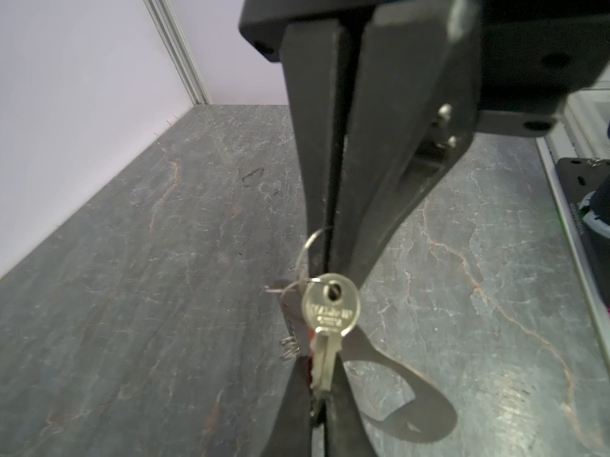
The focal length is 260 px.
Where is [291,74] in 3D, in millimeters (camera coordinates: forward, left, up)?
(73, 4, 41)

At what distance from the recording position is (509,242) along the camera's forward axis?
0.274 metres

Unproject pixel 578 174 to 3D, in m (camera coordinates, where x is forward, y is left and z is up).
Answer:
(0.305, -0.336, 0.063)

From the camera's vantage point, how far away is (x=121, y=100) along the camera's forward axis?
0.541 meters

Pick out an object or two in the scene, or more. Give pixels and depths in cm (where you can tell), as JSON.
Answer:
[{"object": "small silvery metal key", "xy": [331, 310], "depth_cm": 7.7}, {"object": "thin silvery wire keyring", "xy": [308, 247]}]

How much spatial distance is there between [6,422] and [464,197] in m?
0.540

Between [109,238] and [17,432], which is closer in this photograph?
[17,432]

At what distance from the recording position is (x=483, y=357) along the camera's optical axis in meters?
0.215

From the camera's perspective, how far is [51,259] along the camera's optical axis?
39.3 centimetres

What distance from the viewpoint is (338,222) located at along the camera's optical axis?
0.075 meters

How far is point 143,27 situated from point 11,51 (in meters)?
0.246

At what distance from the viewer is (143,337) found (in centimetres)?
28.6

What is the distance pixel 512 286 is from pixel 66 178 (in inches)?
26.90

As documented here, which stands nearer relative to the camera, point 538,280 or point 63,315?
point 538,280

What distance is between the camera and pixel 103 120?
0.515 m

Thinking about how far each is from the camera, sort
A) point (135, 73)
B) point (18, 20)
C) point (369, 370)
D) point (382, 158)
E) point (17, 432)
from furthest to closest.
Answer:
point (135, 73) → point (18, 20) → point (17, 432) → point (369, 370) → point (382, 158)

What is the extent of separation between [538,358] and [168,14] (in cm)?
82.0

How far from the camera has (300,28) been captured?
0.069 meters
